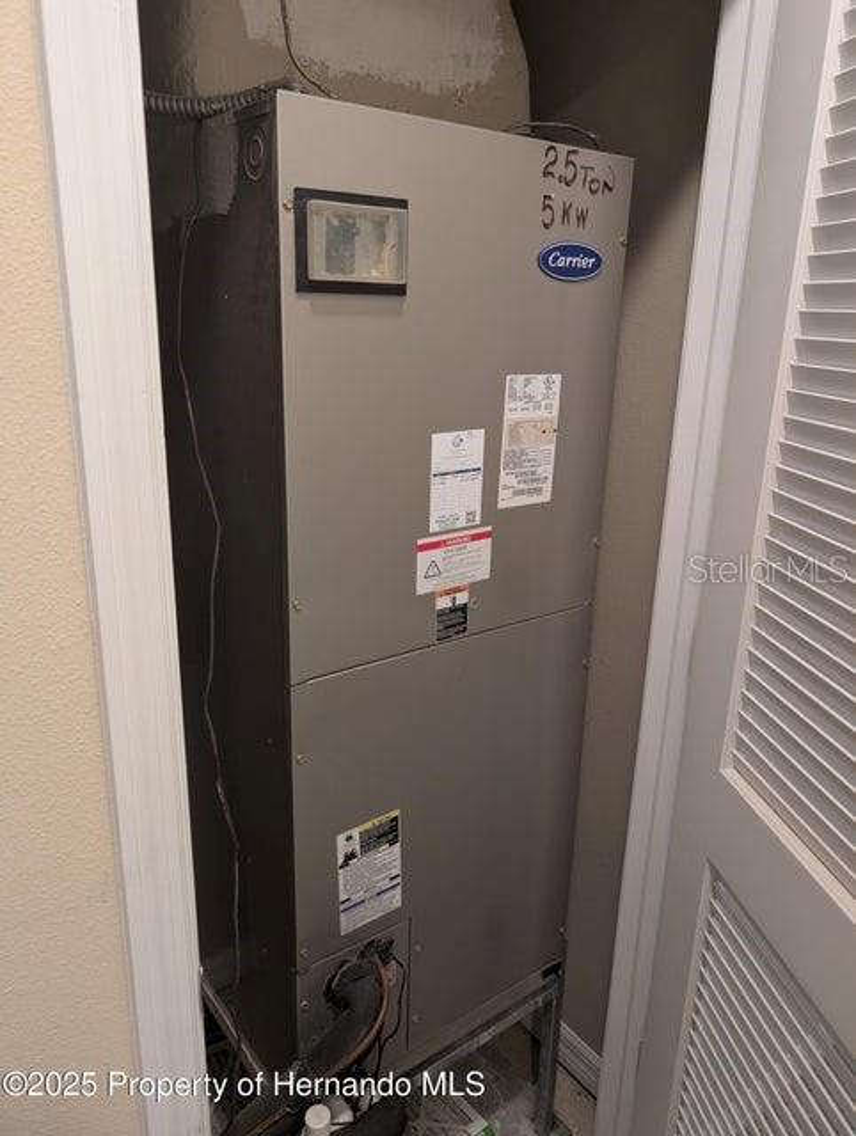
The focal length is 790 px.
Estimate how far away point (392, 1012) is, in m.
1.158
